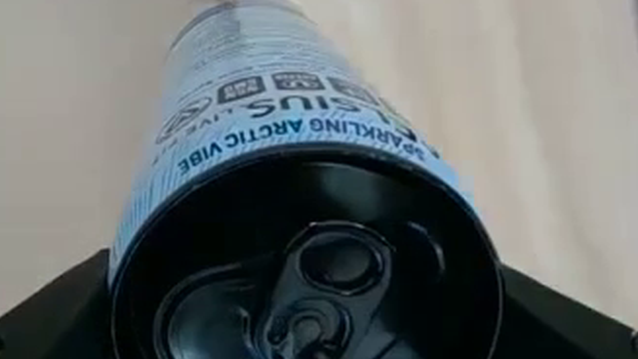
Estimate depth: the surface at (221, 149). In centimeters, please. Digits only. 8.0
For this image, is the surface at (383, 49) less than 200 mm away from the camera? No
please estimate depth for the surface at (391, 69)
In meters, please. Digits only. 0.301
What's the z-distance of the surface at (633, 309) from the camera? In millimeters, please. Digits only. 387
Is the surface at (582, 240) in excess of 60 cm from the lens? No
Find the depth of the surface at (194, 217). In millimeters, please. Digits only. 78
